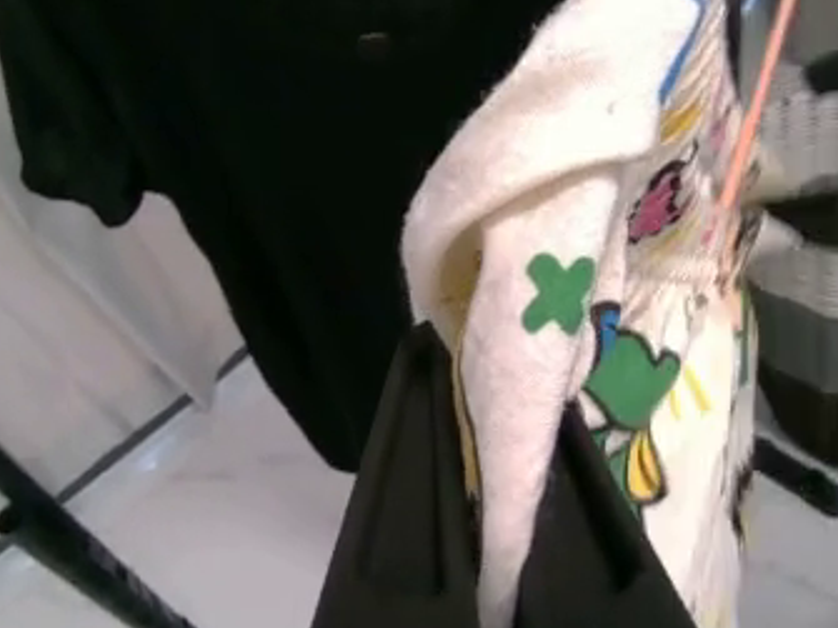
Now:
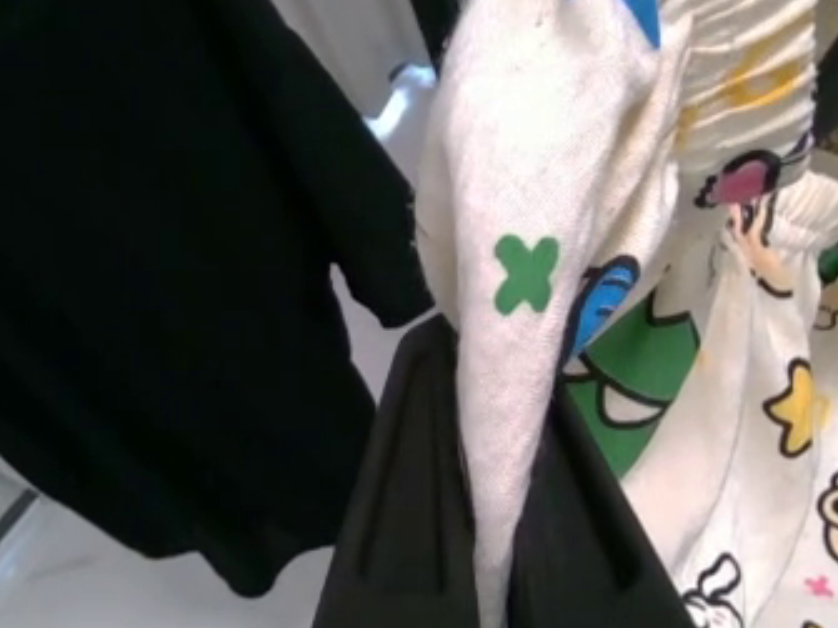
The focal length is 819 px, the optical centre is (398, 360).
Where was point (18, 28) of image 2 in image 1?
[414, 33]
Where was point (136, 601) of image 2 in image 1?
[265, 521]
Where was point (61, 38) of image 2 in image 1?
[445, 46]
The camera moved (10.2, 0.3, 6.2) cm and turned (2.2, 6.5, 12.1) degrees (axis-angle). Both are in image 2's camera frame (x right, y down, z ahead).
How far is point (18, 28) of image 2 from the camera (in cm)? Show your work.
In image 1: (414, 33)
Lens distortion: small
Corrected for the turn = (414, 33) rotated by (-2.2, -6.5, -12.1) degrees = (257, 80)
Shift in x = 257 − 18 = 239 px
Pixels from centre = 257 − 398 = -141 px
Depth = (focal length × move right − pixels from centre × move ahead) / shift = (819 × 10.2 − (-141) × 6.2) / 239 = (8353.8 − (-874.2)) / 239 = 9228 / 239 = 38.6 cm
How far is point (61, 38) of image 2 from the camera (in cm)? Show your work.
In image 1: (445, 46)
Lens distortion: small
Corrected for the turn = (445, 46) rotated by (-2.2, -6.5, -12.1) degrees = (290, 87)
Shift in x = 290 − 61 = 229 px
Pixels from centre = 290 − 398 = -108 px
Depth = (focal length × move right − pixels from centre × move ahead) / shift = (819 × 10.2 − (-108) × 6.2) / 229 = (8353.8 − (-669.6)) / 229 = 9023.4 / 229 = 39.4 cm
